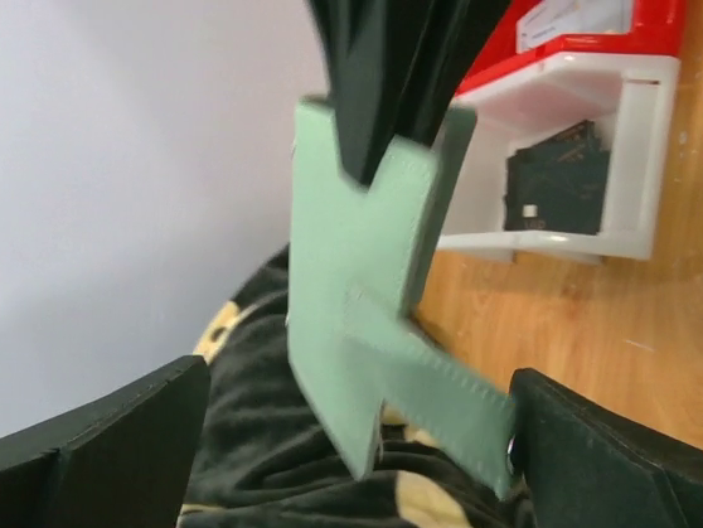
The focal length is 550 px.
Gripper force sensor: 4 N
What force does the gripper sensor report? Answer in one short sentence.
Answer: The gripper sensor reports a force of 4 N.
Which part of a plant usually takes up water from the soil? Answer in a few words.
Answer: The roots
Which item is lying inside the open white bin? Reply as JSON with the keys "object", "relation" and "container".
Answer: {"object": "dark flat item", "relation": "in", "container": "white bin"}
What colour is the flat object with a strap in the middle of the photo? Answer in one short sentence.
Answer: It is pale green.
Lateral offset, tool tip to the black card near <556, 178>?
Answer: To line the gripper up with the black card near <556, 178>, it needs to move 5.6 inches to the right.
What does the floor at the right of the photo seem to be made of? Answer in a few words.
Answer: Wood or wood-look laminate
